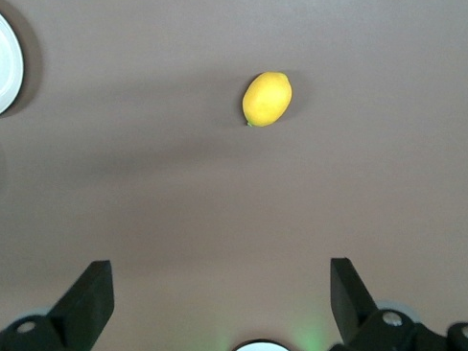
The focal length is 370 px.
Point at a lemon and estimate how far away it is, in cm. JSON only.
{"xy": [267, 99], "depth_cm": 52.4}
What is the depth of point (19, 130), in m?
0.60
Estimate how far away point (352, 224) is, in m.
0.64
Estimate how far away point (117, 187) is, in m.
0.62
